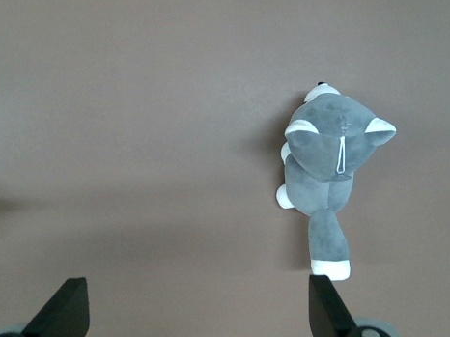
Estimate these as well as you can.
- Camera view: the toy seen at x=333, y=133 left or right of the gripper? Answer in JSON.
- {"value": "right"}
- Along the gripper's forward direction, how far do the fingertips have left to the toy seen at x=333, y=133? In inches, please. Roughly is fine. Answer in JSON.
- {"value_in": 12}
